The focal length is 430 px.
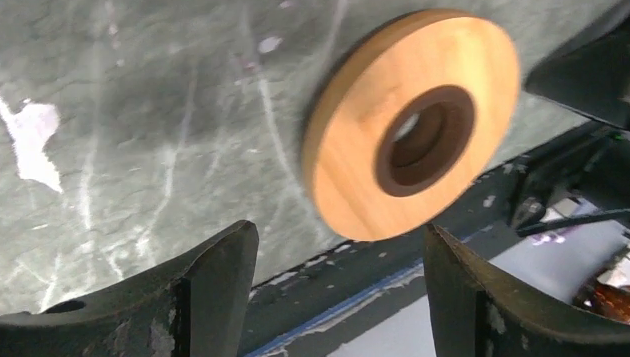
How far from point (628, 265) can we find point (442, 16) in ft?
2.510

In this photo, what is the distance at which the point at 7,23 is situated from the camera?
0.404 ft

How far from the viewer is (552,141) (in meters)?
0.322

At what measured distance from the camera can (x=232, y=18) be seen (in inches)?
5.93

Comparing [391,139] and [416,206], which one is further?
[416,206]

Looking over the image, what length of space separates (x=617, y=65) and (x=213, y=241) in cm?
26.2

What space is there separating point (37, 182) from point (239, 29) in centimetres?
8.5

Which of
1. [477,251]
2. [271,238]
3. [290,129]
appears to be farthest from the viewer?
[477,251]

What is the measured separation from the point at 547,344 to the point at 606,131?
369mm

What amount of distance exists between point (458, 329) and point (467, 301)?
1.0 centimetres

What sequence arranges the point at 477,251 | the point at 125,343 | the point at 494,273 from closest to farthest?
the point at 125,343
the point at 494,273
the point at 477,251

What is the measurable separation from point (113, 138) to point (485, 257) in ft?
1.082

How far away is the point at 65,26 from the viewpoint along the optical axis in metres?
0.130

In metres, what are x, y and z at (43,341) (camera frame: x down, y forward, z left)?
(0.018, 0.052, 0.031)

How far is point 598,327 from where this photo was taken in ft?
0.191

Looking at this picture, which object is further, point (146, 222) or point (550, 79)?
point (550, 79)

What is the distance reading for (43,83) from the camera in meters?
0.136

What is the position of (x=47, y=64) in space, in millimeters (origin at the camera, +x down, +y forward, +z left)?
(-33, 133, 78)

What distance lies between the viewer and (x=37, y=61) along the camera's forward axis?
0.433 ft

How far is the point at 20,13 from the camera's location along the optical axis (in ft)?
0.404

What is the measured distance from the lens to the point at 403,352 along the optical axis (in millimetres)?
423

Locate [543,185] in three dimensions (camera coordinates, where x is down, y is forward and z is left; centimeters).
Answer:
(0.6, 33.6, -18.7)

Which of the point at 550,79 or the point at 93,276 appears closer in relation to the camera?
the point at 93,276
